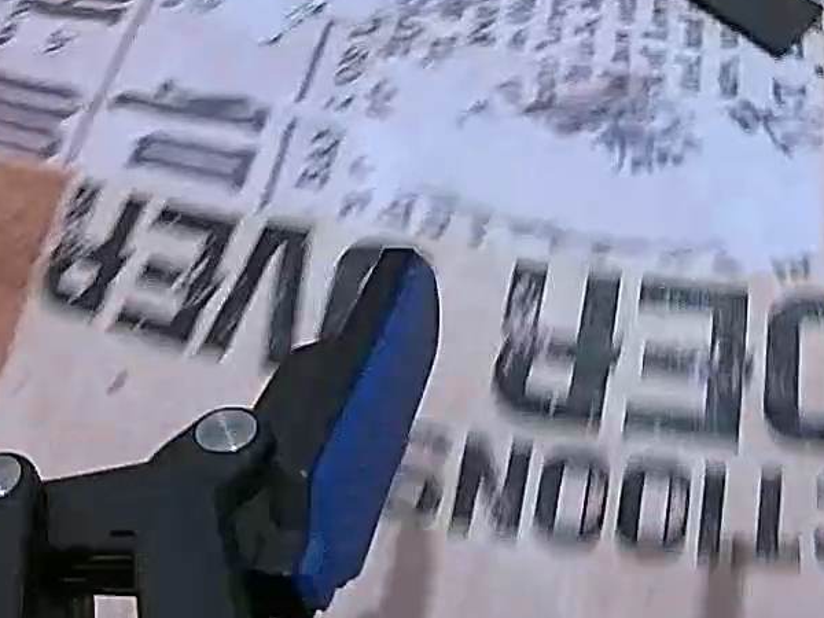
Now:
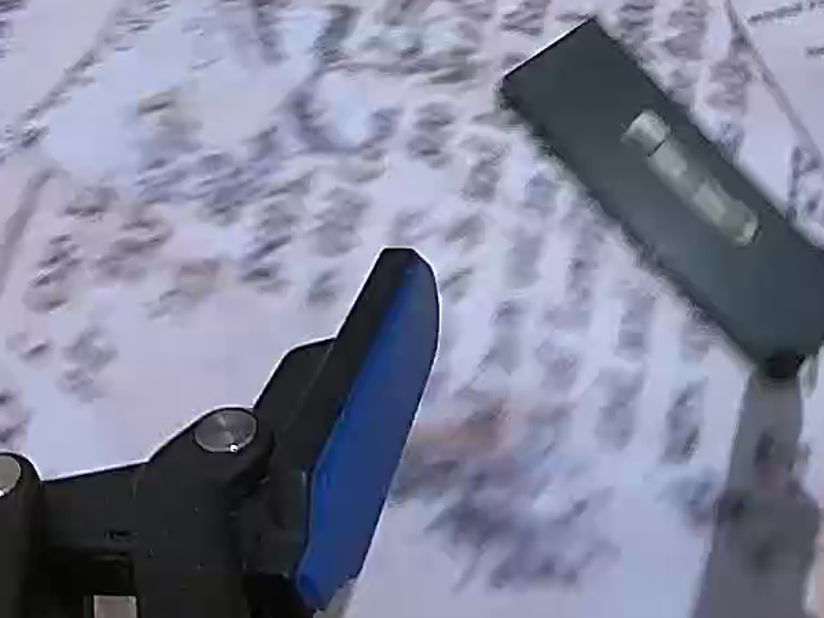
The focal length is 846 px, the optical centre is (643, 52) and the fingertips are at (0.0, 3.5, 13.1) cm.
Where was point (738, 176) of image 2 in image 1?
out of view
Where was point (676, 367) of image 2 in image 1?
[720, 51]
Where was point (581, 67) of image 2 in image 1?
out of view
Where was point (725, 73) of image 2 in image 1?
out of view
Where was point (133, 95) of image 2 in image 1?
out of view
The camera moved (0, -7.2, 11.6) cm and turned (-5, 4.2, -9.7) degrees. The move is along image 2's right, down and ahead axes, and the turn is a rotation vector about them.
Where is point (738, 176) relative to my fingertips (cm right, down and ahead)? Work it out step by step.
Match in image 1: out of view, so can't triangulate
Depth by eye ≈ 15.2 cm
Right of the camera = (x - centre x) · depth / focal length = (738 - 643) · 15.2 / 846 = 1.7 cm
Down from the camera = (y - centre y) · depth / focal length = (176 - 52) · 15.2 / 846 = 2.2 cm
From the fingertips = (right, down, depth) - fingertips = (1.7, 2.2, 15.2) - (0.0, 3.5, 13.1) = (1.7, -1.3, 2.1) cm
Between the fingers? no
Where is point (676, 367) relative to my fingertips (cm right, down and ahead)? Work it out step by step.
Match in image 1: (720, 51)
Lens distortion: small
Corrected for the turn = (720, 51) rotated by (5, -4.2, 9.7) degrees = (663, -15)
Parallax in y = -15 - 367 = -382 px
Pixels from centre = -15 - 52 = -67 px
Depth = (focal length · move down - pixels from centre · move ahead) / parallax = (846 · (-7.2) - (-67) · 11.6) / (-382) = (-6091.2 - (-777.2)) / (-382) = -5314 / (-382) = 13.9 cm
Right of the camera ≈ 0.6 cm
Down from the camera ≈ 5.4 cm
From the fingertips = (right, down, depth) - fingertips = (0.6, 5.4, 13.9) - (0.0, 3.5, 13.1) = (0.6, 1.9, 0.8) cm
Between the fingers? no
